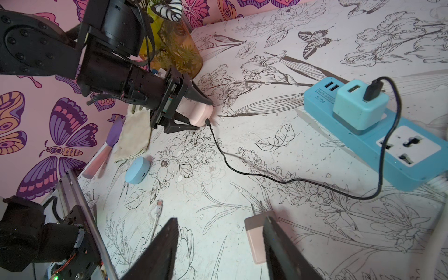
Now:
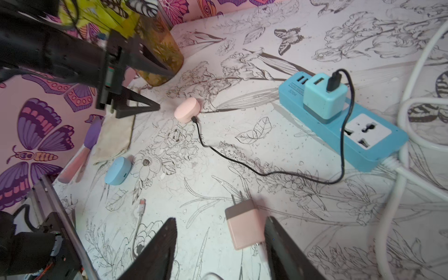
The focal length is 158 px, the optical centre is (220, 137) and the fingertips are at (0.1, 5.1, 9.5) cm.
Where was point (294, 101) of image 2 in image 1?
[321, 108]
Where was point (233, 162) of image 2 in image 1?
[253, 170]
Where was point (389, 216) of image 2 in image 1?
[436, 245]
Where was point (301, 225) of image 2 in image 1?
[327, 244]
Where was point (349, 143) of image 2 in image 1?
[388, 159]
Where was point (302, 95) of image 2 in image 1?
[332, 103]
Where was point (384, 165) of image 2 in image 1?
[430, 186]
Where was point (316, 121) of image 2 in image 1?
[347, 131]
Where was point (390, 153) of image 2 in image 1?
[440, 173]
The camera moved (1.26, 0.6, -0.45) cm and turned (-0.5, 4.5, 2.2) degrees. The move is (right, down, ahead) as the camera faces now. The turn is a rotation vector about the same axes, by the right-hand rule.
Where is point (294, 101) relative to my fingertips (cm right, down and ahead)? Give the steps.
Same point in image 1: (321, 108)
Lens distortion: small
With the camera's turn undone = (321, 108) rotated by (0.5, -4.5, -2.2) degrees = (303, 104)
Disparity in x = 303 - 294 = 9 px, too small to triangulate
Estimated depth: about 23.6 cm
Right of the camera: about 11.1 cm
Down from the camera: about -5.0 cm
From the fingertips = (right, down, depth) - fingertips = (11.1, -5.0, 23.6) - (0.1, 5.1, 9.5) = (11.0, -10.1, 14.1) cm
If I closed now, would that point be between the fingertips? no
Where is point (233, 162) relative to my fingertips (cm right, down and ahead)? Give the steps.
Same point in image 1: (253, 170)
Lens distortion: small
With the camera's turn undone = (253, 170) rotated by (0.5, -4.5, -2.2) degrees = (241, 167)
Disparity in x = 241 - 233 = 8 px, too small to triangulate
Estimated depth: about 26.3 cm
Right of the camera: about 2.3 cm
Down from the camera: about 4.0 cm
From the fingertips = (right, down, depth) - fingertips = (2.3, 4.0, 26.3) - (0.1, 5.1, 9.5) = (2.2, -1.1, 16.8) cm
If I closed now, would that point be between the fingertips? no
